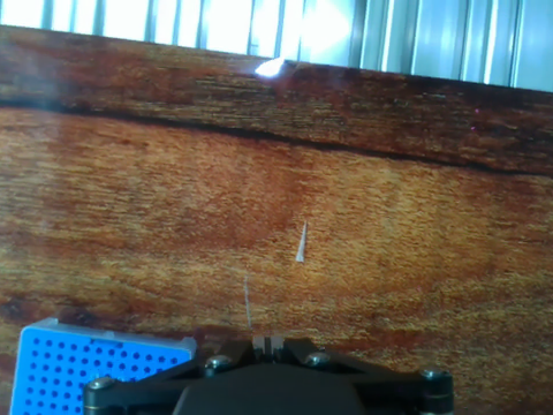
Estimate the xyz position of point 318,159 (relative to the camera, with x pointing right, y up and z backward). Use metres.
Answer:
(0.033, 0.038, -0.410)

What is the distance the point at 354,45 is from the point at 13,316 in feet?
1.11

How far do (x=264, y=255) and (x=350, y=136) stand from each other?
0.12 m

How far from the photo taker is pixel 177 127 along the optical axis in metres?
0.41

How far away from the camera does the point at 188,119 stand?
40.8 centimetres

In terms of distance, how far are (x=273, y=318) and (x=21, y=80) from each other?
0.27 metres

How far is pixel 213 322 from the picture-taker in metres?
0.41

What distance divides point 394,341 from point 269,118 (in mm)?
201

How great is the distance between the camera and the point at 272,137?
0.41 metres

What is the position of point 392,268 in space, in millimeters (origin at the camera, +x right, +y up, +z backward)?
(91, -48, -410)

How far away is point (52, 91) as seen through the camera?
1.329 feet

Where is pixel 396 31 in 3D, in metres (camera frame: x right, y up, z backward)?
(0.096, 0.140, -0.414)

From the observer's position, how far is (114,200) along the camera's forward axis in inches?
15.97

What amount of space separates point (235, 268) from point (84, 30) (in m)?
0.22

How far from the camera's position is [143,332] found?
15.94 inches

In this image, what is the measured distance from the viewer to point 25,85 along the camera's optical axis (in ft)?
1.33

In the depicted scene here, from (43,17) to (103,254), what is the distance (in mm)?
189

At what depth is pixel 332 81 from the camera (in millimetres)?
411
